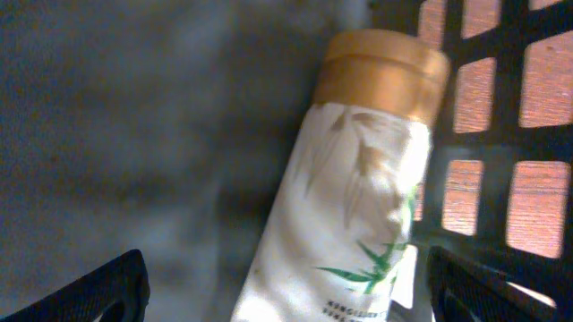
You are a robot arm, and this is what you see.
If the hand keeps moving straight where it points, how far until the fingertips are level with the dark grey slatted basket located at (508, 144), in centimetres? about 1.1 centimetres
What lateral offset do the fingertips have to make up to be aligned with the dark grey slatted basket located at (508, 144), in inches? 2.7 inches to the right
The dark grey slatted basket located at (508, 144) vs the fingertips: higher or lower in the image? higher
